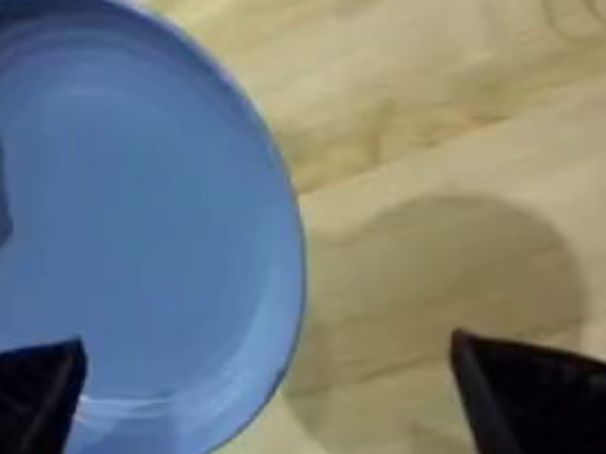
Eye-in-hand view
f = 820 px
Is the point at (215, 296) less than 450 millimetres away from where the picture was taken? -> Yes.
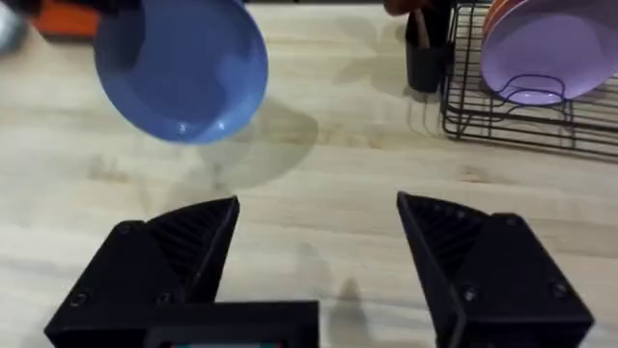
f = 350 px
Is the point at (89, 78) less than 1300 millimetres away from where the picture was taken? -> Yes.
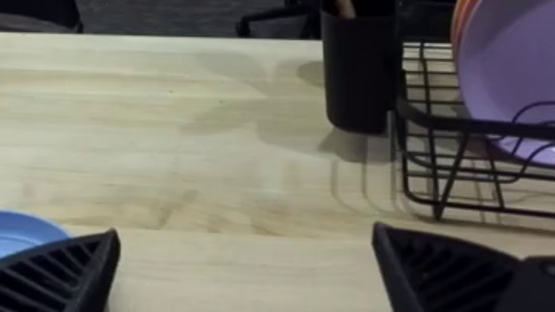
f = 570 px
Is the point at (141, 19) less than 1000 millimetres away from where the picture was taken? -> No.
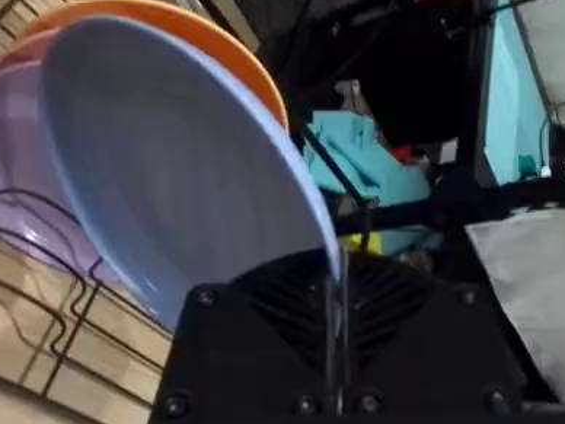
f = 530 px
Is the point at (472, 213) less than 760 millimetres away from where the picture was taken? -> No.
